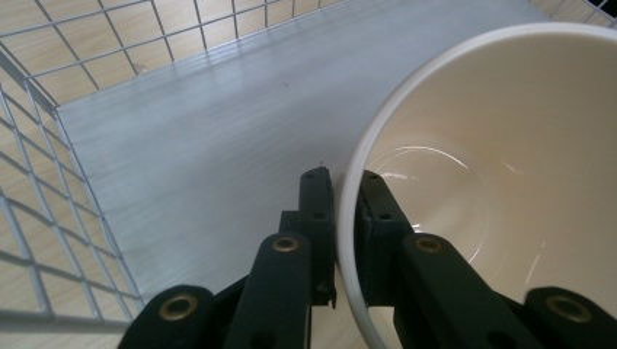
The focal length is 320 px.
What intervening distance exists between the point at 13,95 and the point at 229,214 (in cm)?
17.3

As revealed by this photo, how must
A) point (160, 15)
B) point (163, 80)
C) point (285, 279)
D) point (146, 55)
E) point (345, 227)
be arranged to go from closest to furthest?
point (285, 279), point (345, 227), point (163, 80), point (146, 55), point (160, 15)

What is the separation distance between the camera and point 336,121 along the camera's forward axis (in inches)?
8.45

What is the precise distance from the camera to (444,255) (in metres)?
0.068

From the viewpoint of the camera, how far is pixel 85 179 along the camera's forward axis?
18.0 centimetres

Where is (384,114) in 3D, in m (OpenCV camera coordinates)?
(0.020, -0.016, 0.085)

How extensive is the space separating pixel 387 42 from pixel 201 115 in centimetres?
16.0

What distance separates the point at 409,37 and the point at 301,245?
0.249 m

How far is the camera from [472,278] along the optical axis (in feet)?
0.198

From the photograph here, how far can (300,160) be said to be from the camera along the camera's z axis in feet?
0.647

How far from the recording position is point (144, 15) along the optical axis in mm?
259

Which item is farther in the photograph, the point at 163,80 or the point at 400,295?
the point at 163,80

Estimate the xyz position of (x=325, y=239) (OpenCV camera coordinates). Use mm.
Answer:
(4, 16, 79)

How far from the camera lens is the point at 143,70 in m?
0.224

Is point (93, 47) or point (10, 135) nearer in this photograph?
point (10, 135)

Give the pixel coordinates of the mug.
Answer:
[502,175]

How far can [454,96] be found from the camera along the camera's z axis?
0.125 metres

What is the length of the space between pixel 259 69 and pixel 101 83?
4.40 inches
